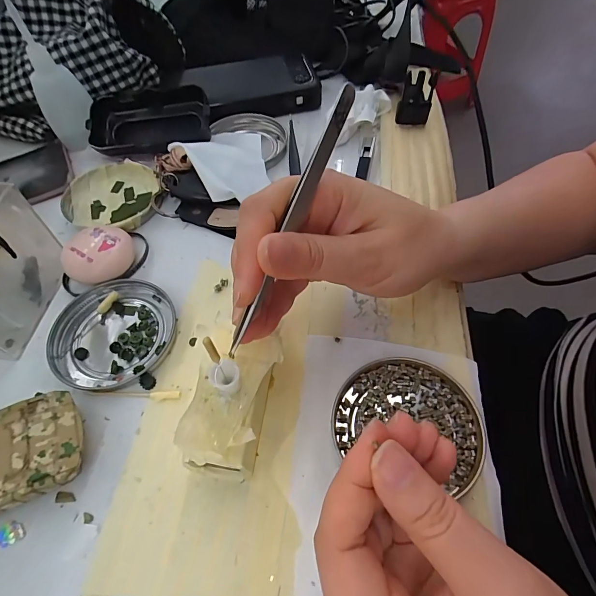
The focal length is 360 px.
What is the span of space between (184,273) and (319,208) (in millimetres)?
139

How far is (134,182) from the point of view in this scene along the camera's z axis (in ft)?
1.07

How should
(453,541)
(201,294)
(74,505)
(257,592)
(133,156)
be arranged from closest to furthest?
(453,541)
(257,592)
(74,505)
(201,294)
(133,156)

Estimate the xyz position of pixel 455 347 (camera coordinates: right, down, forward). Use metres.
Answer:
(0.101, 0.032, 0.231)

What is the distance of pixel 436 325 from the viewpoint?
242 millimetres

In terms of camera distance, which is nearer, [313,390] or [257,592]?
[257,592]

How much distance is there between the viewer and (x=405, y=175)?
31.3cm

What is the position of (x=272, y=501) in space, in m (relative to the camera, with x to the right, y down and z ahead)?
(-0.013, 0.107, 0.188)

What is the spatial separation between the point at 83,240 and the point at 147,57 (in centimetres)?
21.9

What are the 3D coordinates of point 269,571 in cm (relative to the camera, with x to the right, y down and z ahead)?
(-1.4, 13.2, 17.2)

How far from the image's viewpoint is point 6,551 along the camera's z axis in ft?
0.60

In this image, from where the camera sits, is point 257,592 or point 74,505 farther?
point 74,505

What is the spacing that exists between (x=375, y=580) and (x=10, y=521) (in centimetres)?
19.2

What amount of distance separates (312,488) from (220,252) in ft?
0.58

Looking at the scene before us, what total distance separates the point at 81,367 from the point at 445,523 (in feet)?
0.72

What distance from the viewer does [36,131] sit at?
0.35 m

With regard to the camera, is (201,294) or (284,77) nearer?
(201,294)

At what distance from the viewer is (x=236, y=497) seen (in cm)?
19.0

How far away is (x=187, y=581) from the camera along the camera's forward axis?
0.17m

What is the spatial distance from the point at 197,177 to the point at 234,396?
192 millimetres

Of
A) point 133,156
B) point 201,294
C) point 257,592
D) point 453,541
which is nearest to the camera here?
point 453,541

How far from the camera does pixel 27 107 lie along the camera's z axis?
0.35 meters

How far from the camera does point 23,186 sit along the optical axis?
1.043 feet
